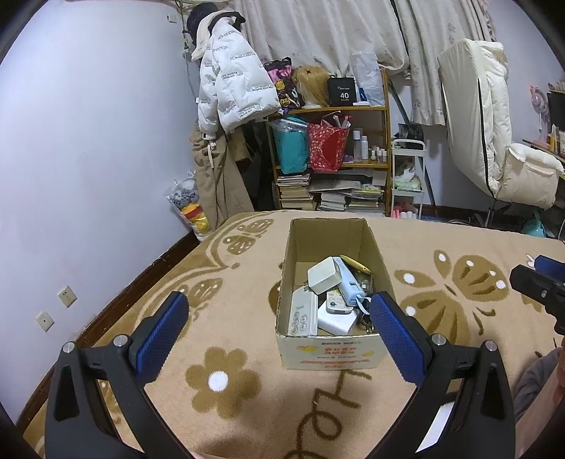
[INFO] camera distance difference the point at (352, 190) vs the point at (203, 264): 68.7cm
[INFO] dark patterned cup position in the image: not found
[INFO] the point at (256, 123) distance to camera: 123.9cm
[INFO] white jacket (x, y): (229, 95)
